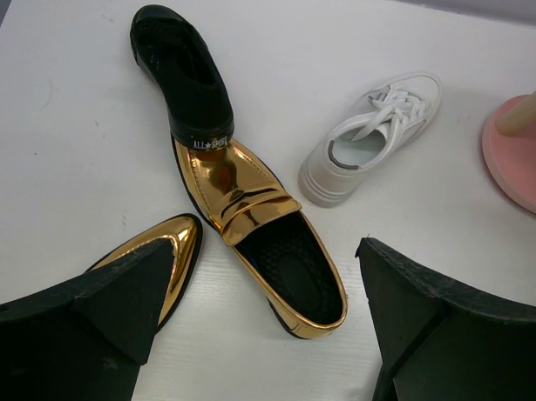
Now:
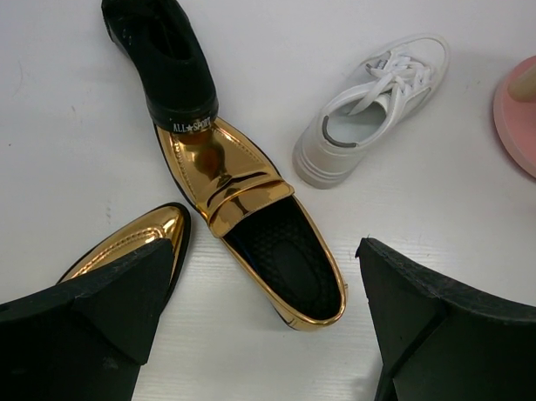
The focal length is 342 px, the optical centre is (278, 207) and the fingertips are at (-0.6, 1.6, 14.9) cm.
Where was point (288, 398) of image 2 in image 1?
out of view
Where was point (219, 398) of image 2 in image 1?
out of view
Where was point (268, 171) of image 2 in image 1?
[278, 188]
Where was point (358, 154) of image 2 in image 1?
[359, 176]
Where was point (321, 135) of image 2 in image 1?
[327, 157]
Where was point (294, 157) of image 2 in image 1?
[299, 177]
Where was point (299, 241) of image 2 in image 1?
[303, 254]
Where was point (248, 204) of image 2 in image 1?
[259, 217]
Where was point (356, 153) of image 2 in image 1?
[357, 175]
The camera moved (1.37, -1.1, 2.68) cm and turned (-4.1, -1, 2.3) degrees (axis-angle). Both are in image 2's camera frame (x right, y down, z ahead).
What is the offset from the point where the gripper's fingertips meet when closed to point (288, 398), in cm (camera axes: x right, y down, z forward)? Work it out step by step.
Same point in image 1: out of view, so can't triangulate
Estimated depth ≈ 33.8 cm
Right of the camera ≈ 1.0 cm
Down from the camera ≈ 19.1 cm
From the fingertips = (right, down, depth) - fingertips = (1.0, 19.1, 33.8) - (-0.6, 1.6, 14.9) = (1.6, 17.5, 18.9) cm
Between the fingers? no
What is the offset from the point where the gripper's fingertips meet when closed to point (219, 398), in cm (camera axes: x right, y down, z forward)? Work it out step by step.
Same point in image 1: out of view, so can't triangulate
Estimated depth ≈ 33.2 cm
Right of the camera ≈ -5.8 cm
Down from the camera ≈ 18.8 cm
From the fingertips = (right, down, depth) - fingertips = (-5.8, 18.8, 33.2) - (-0.6, 1.6, 14.9) = (-5.2, 17.2, 18.3) cm
Between the fingers? no
